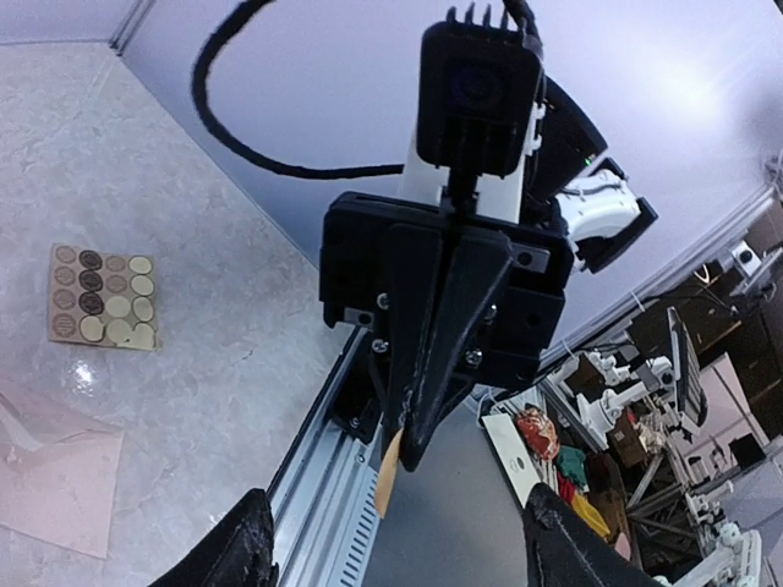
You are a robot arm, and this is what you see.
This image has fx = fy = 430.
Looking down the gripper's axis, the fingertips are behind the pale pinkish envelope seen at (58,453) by 0.106 meters.
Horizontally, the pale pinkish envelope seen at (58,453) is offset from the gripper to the left.
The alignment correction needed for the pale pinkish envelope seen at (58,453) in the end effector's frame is 0.256 meters left and 0.129 meters down.
